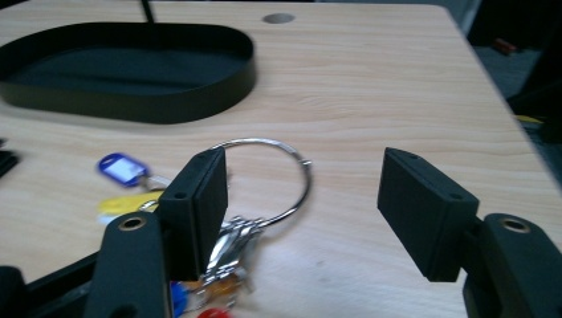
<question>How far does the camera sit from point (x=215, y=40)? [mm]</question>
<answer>344 mm</answer>
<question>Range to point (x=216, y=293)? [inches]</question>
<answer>5.5 in</answer>
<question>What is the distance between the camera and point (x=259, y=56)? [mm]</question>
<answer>343 mm</answer>
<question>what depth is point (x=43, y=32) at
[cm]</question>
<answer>35.1 cm</answer>
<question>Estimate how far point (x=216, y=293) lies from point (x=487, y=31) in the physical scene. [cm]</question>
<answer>224.2 cm</answer>
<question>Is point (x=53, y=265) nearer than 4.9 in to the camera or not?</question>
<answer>no</answer>
